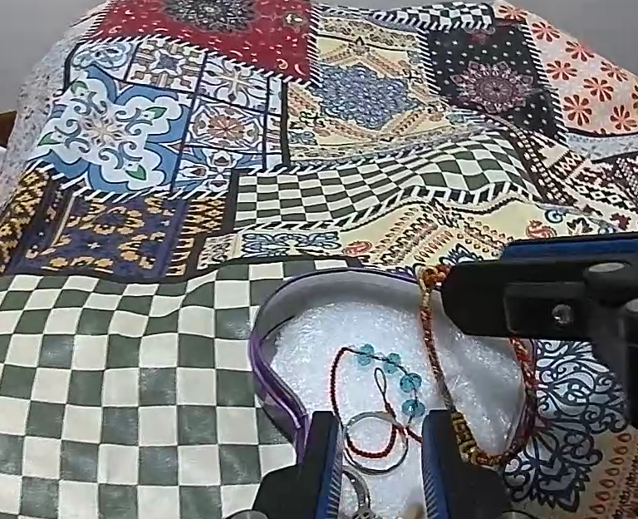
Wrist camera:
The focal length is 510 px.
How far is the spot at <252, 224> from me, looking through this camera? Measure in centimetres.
Estimated at 29.6 cm.
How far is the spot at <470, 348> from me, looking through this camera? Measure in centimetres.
Estimated at 17.9 cm.
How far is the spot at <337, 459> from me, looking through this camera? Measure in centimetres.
Estimated at 10.2 cm.
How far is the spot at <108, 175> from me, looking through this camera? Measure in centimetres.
Estimated at 34.8 cm.
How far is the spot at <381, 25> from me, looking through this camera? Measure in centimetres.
Estimated at 60.0 cm.
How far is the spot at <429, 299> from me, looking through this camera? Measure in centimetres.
Estimated at 18.3 cm.
